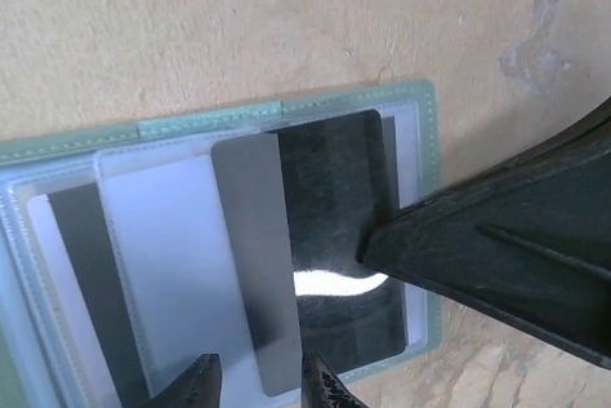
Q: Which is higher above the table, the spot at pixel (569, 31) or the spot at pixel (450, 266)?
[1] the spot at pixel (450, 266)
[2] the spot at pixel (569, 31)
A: 1
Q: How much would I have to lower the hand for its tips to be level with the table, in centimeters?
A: 2.5 cm
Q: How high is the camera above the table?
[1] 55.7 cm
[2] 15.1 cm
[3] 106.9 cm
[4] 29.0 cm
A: 2
